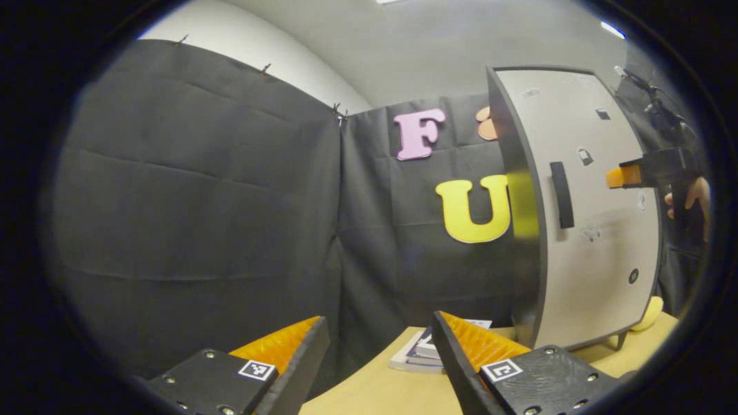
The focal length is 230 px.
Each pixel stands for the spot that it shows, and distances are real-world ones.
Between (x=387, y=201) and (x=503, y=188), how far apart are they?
0.564 m

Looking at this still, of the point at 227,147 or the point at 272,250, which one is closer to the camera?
the point at 227,147

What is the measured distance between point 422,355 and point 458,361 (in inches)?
23.50

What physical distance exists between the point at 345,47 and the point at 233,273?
7.895ft

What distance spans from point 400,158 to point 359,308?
0.920 m

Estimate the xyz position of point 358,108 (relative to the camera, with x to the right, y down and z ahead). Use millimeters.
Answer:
(-138, -1364, 2452)

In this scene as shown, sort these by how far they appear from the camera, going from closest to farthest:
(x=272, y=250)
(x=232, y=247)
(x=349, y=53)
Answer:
(x=232, y=247) < (x=272, y=250) < (x=349, y=53)

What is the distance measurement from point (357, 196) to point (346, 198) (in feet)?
0.210

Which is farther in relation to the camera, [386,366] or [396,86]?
[396,86]

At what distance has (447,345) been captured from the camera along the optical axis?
96 millimetres

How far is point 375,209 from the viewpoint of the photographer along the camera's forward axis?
1.115 m

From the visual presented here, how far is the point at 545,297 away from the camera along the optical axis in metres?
0.313

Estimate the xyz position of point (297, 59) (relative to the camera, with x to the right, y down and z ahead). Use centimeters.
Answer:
(-66.5, -151.7, 148.7)

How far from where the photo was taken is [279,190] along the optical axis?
86.8 centimetres

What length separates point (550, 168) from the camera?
0.338 meters

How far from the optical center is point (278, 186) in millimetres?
869

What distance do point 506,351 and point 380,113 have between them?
1395 millimetres

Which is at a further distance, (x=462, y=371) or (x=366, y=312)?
(x=366, y=312)

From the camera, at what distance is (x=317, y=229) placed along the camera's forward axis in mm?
1023

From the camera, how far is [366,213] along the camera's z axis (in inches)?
43.88

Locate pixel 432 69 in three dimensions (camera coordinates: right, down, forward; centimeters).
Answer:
(70.7, -182.0, 201.1)

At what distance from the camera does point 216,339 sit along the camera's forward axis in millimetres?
467

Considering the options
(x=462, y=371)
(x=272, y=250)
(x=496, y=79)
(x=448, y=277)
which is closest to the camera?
(x=462, y=371)
